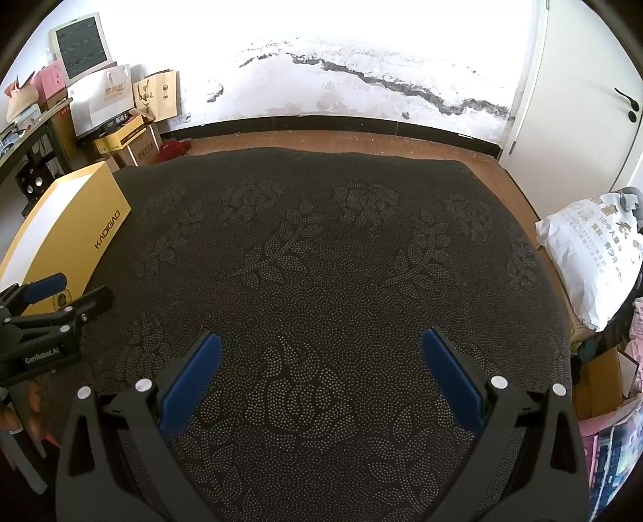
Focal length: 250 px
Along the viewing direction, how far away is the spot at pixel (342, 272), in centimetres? 25.8 centimetres
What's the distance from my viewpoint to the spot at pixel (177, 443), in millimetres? 146 millimetres
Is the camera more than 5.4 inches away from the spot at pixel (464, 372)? no
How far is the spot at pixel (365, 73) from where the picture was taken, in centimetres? 111.0 centimetres
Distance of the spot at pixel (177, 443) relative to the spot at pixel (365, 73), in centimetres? 163.7 centimetres
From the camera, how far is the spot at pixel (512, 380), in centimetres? 17.7 centimetres
